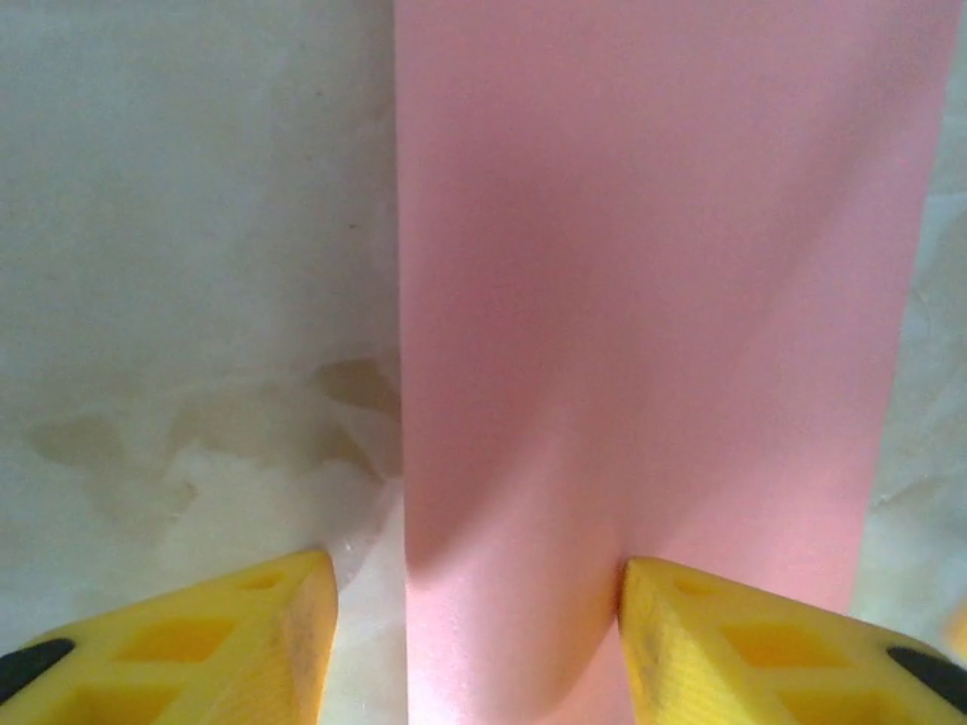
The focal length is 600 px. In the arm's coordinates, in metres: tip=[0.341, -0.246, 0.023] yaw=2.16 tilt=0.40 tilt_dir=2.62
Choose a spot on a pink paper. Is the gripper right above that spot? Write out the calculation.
Pink paper: at (662, 197)
Where the gripper would land: (473, 575)
Error right in the image ≈ 0.029 m
Error up in the image ≈ 0.058 m
Image right, in the arm's axes = (cos(yaw), sin(yaw)) = (cos(2.16), sin(2.16)) = (-0.556, 0.831)
Image up, in the arm's axes = (-sin(yaw), cos(yaw)) = (-0.831, -0.556)
Move = error right * image right + error up * image up = 0.029 * (-0.556, 0.831) + 0.058 * (-0.831, -0.556) = (-0.064, -0.008) m
Target = tip + move = (0.341, -0.246) + (-0.064, -0.008) = (0.277, -0.254) m
Length of the move = sqrt((-0.064)^2 + (-0.008)^2) = 0.064 m
Lined up (within 0.02 m)? 0.064 >= 0.02, so no
